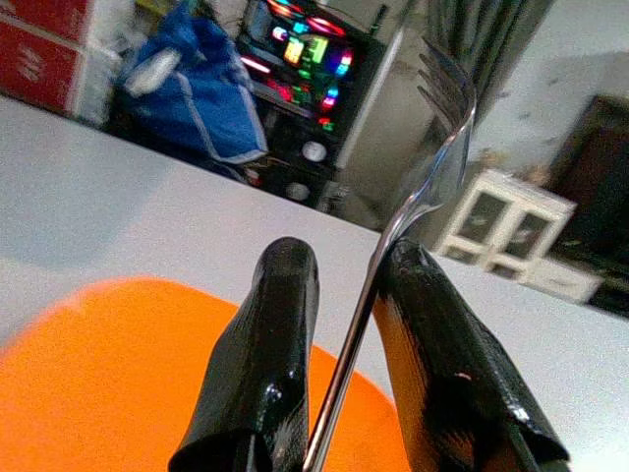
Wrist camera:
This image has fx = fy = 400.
Q1. From this vantage point, how far off is point (22, 201) (centimeters)? Roughly is fine. Digits only.
A1. 34

Q2. In this photo, does point (435, 175) lie less than 7 cm from the point the shot was taken from?
A2. No.

Q3. Can you tell how far point (327, 140) is from the camera (centimeters)? Roughly is fine. Digits only.
A3. 102

Q4. Depth comparison between point (340, 389) and point (203, 135): which is farther?
A4. point (203, 135)

Q5. How far does point (287, 149) sit from point (435, 175) (centimeters)? Roughly is fine. Digits only.
A5. 93

